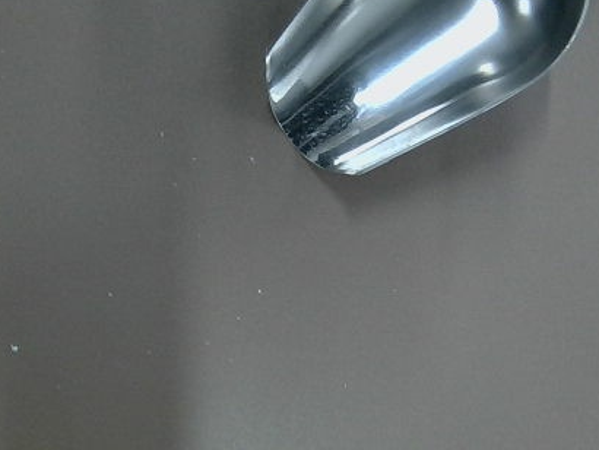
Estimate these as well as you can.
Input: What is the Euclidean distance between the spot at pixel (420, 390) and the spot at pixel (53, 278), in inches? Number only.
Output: 7.3
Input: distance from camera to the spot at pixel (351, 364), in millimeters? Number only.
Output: 326
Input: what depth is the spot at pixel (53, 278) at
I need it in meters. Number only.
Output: 0.326
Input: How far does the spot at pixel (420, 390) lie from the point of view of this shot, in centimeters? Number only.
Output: 32.6
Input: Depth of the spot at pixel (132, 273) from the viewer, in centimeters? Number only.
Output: 32.6
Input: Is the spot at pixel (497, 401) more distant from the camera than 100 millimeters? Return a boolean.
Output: true
